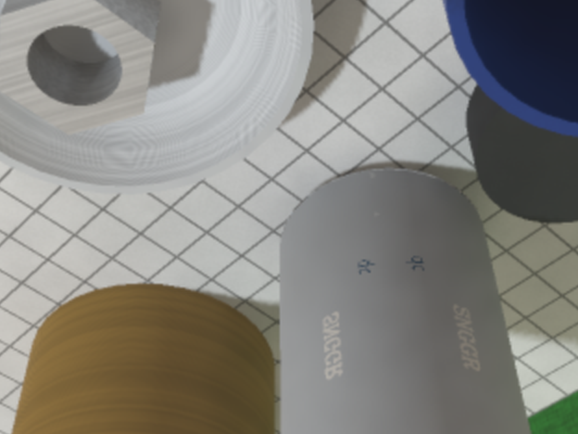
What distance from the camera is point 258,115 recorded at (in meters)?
0.28

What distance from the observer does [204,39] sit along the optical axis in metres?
0.28

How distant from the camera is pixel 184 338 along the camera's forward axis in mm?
332

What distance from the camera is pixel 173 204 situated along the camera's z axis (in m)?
0.32

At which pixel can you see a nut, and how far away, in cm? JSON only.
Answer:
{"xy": [65, 78], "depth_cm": 27.3}

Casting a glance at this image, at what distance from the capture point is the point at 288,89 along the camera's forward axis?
0.876 feet

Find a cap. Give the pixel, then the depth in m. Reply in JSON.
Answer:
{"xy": [556, 165], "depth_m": 0.289}

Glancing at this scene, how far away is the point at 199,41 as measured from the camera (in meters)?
0.28

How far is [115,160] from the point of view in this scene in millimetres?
290

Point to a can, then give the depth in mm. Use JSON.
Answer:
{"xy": [402, 418], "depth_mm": 240}
